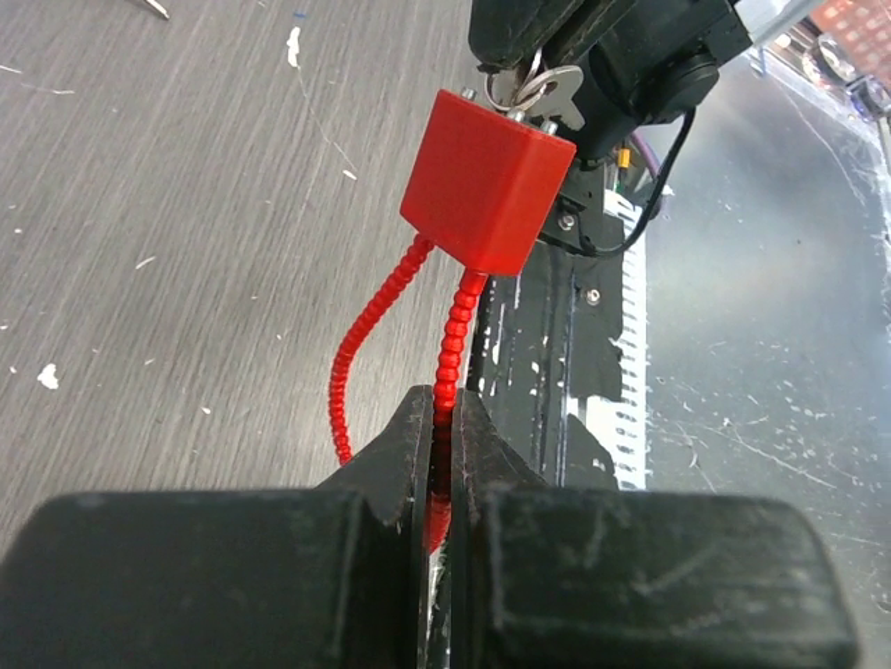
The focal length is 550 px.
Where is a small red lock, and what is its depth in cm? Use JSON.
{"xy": [490, 173], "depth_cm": 10.7}
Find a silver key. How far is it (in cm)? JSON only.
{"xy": [561, 82], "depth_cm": 11.5}
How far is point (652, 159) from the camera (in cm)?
46.1
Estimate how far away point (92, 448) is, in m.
0.23
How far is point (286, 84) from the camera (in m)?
0.32
